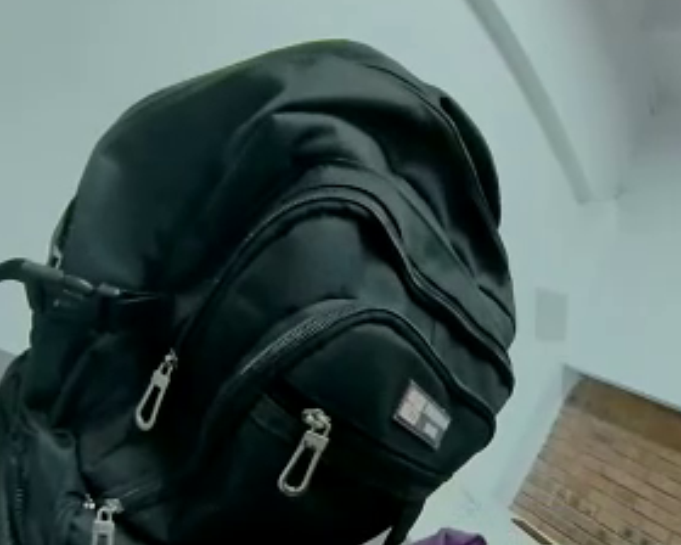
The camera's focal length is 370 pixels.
Can you tell if the surface at 577,492 is more than 2.3 meters away from the camera?
=> Nope
How far back from the lens is the surface at 322,115, in m? Reply in plain English.
=> Measured from the camera, the surface at 322,115 is 0.182 meters away.
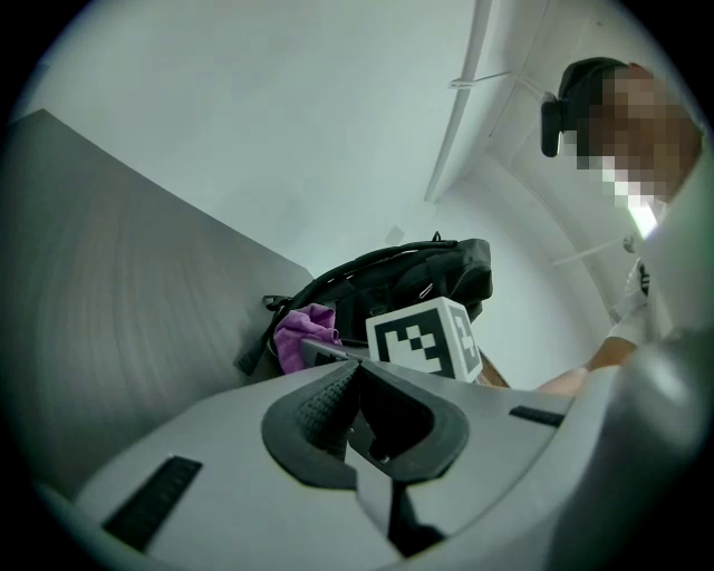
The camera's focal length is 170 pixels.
Can you tell if the surface at 208,276 is more than 0.2 meters away from the camera?
=> Yep
How far back from the lens is the surface at 422,376, in m? Reply in plain English.
=> Measured from the camera, the surface at 422,376 is 0.082 meters away.
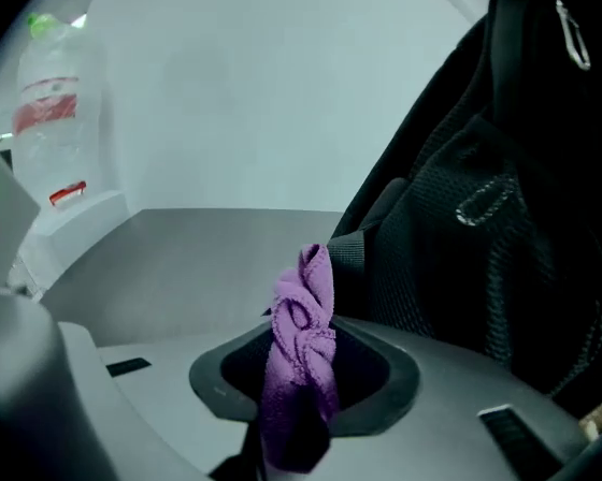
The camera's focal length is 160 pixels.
Can you tell if the surface at 282,155 is more than 0.9 meters away from the camera?
=> Nope
How far back from the lens is the surface at 178,217, in m? Reply in plain English.
=> Measured from the camera, the surface at 178,217 is 0.411 meters away.
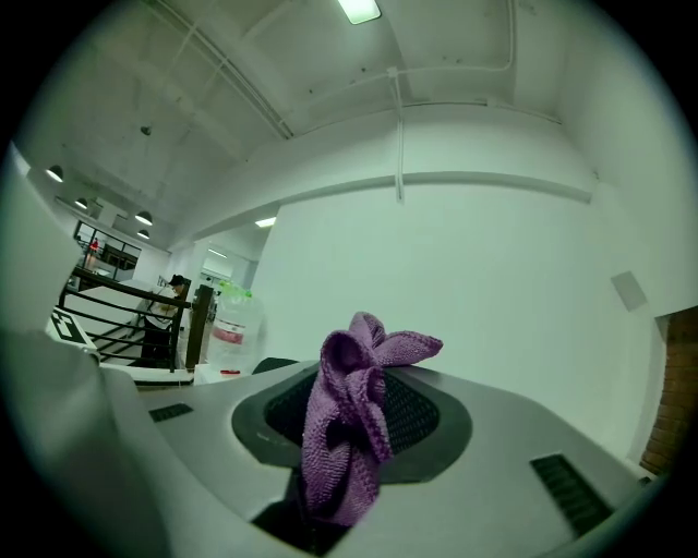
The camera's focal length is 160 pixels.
Can you tell if the surface at 255,156 is more than 1 meter away from the camera?
=> Yep
How far back from the lens is the surface at 469,359, in m? Reply in plain English.
=> Measured from the camera, the surface at 469,359 is 0.528 meters away.
